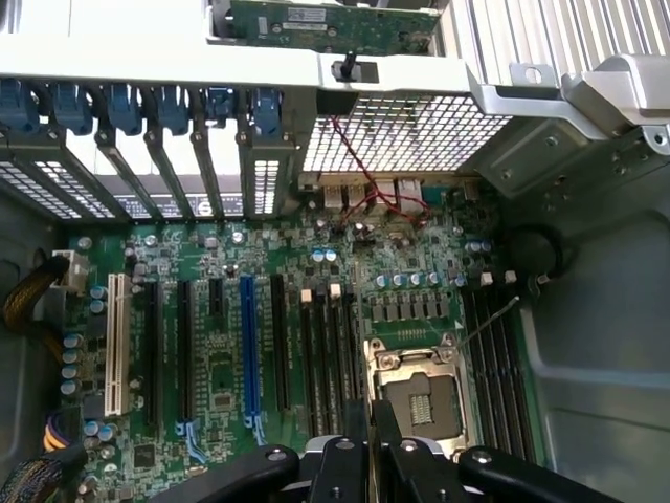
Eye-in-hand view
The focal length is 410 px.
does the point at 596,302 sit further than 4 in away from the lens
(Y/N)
Y.
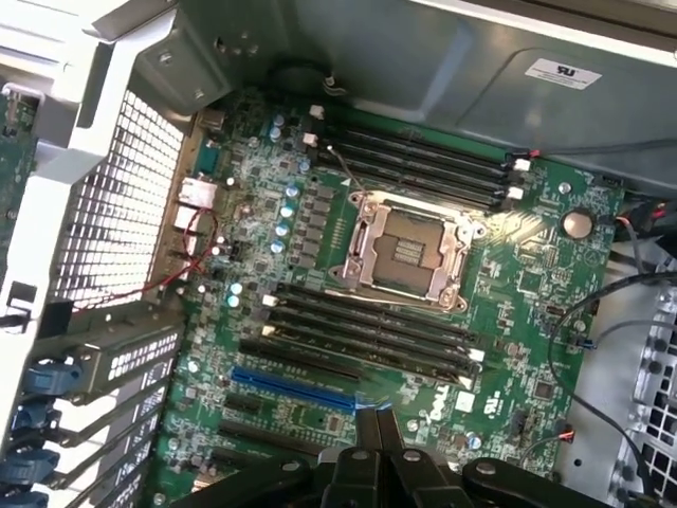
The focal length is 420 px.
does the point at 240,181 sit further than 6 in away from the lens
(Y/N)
Y.
